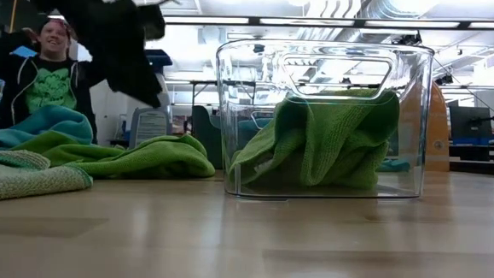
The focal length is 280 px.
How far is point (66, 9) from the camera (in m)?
0.361
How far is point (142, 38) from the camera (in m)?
0.345
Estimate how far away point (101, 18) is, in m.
0.292
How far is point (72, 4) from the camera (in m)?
0.357
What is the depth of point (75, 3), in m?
0.357
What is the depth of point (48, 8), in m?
0.390
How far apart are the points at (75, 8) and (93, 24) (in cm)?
10.1
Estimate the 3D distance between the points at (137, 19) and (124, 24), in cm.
2.1
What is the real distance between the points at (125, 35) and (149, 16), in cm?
7.0
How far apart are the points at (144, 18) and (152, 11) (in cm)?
1.6
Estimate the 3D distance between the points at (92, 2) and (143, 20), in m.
0.066
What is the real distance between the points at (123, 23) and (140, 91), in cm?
10.2
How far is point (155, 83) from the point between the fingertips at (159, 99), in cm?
3.3
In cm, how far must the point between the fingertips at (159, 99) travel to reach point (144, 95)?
3.7
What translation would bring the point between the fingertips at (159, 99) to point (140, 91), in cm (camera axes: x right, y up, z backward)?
-3.4, 1.4, -2.4
